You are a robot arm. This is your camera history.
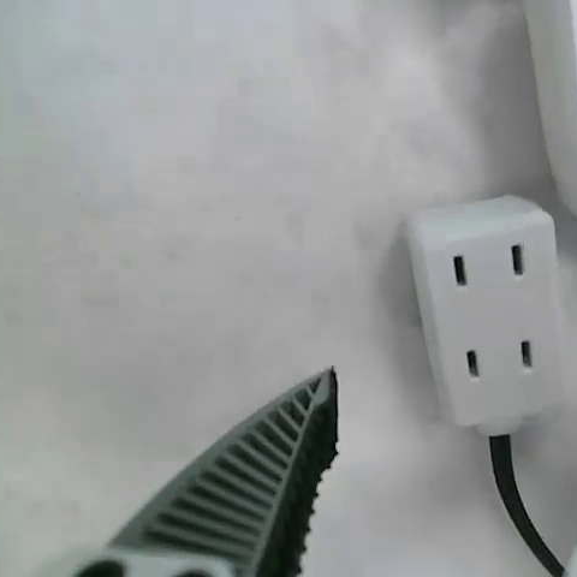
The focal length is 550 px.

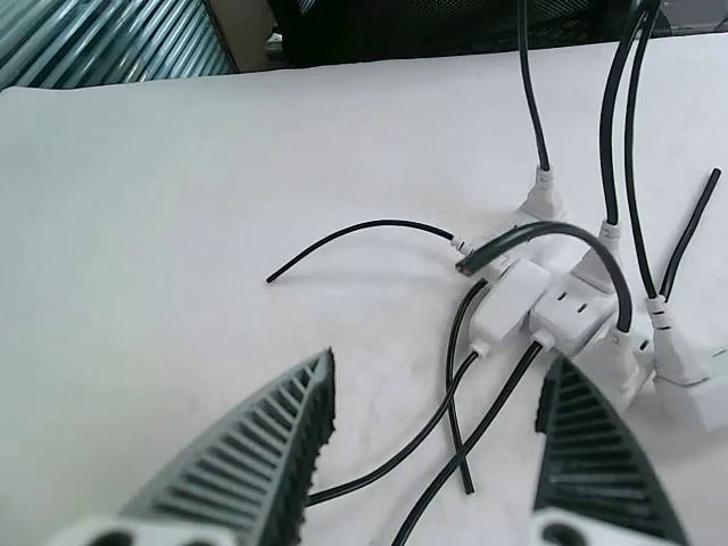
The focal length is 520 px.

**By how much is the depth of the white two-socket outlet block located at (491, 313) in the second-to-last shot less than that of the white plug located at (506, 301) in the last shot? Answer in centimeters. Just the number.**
12.5

